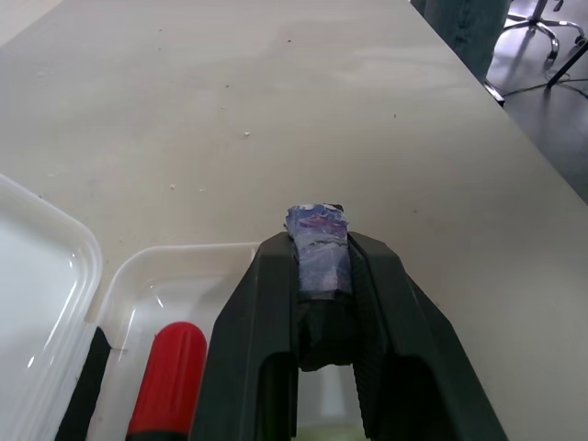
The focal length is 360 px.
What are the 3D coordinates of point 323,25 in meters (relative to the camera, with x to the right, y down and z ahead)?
(0.028, -0.181, 0.330)

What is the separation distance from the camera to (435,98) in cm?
23.8

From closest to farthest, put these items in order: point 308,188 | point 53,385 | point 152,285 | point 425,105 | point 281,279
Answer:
point 281,279 → point 53,385 → point 152,285 → point 308,188 → point 425,105

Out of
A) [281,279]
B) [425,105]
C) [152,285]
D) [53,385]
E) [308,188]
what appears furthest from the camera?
[425,105]

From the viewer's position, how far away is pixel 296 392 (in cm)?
6.2

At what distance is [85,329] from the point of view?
0.11 meters

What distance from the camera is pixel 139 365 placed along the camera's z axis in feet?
0.38

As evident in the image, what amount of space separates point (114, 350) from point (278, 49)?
258 millimetres

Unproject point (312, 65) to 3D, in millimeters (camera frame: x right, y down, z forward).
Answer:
(15, -118, 272)

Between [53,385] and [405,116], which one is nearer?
[53,385]

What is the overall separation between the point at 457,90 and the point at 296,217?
0.21 metres

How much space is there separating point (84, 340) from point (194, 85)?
19.2 centimetres

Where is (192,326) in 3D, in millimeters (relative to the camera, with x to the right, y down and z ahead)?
(-31, 32, 111)

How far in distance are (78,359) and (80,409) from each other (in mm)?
14

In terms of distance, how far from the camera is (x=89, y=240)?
0.446ft

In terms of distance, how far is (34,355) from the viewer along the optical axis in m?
0.10

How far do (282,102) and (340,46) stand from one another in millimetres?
103

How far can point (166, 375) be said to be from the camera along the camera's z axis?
98mm

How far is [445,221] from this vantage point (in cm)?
15.9

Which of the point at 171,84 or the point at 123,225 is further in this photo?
the point at 171,84

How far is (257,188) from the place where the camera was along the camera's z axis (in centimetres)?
17.6

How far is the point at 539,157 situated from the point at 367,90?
0.366ft
